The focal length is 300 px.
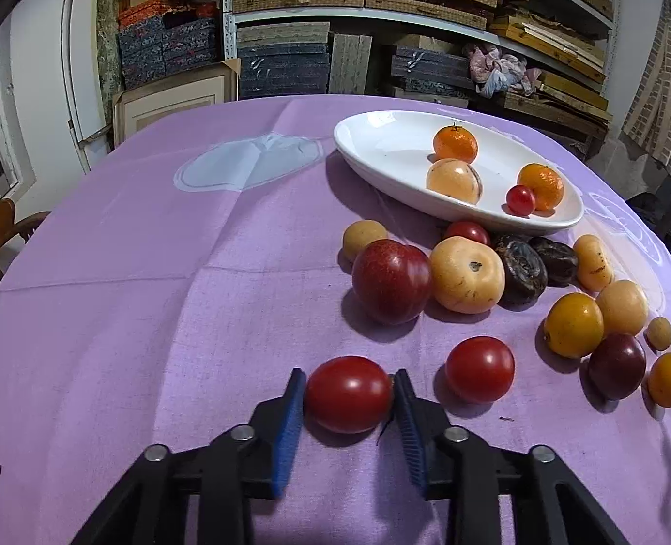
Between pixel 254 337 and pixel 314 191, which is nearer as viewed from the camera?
pixel 254 337

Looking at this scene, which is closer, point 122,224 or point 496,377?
point 496,377

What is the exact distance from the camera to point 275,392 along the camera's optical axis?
0.124 m

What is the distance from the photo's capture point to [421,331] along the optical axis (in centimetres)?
14.9

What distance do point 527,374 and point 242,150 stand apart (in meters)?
0.355

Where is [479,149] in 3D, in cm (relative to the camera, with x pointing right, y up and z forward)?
(18.3, 16.5, 33.1)

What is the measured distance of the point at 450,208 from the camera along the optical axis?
18.0 cm

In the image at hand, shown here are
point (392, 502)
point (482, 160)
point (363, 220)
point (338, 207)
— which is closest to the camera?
point (392, 502)

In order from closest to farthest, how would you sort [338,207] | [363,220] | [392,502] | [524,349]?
[392,502] < [524,349] < [363,220] < [338,207]

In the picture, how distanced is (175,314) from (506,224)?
21.4 cm

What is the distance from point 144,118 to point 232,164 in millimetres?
1226

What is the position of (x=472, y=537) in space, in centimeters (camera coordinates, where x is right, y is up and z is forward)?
(2.6, -5.1, 3.6)

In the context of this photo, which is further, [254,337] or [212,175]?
[212,175]

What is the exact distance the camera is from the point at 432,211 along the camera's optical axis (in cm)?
19.5

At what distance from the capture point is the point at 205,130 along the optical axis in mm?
410

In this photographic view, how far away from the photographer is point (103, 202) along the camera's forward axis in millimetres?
264

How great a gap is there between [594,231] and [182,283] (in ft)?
1.333

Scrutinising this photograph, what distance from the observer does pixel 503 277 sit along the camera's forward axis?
0.146 metres

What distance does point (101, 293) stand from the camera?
165 mm

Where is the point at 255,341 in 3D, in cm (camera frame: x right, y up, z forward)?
(-4.1, -3.4, 14.3)

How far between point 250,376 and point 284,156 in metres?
0.250

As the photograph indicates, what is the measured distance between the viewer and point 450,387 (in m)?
0.126

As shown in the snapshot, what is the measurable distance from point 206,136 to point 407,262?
398 mm
